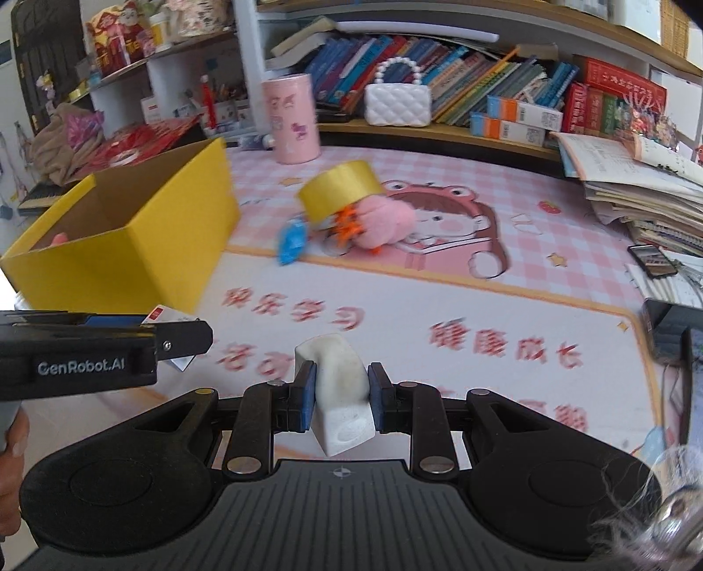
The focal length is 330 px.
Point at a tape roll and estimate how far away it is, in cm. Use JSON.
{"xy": [352, 181], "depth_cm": 31.1}
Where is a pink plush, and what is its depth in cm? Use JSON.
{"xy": [386, 218], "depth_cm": 30.3}
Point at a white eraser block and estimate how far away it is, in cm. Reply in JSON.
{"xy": [342, 419], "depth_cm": 12.0}
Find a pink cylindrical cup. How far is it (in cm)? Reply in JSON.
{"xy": [289, 95], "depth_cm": 47.5}
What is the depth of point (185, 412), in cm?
8.0
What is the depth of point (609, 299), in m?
0.261
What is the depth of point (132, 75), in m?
0.886
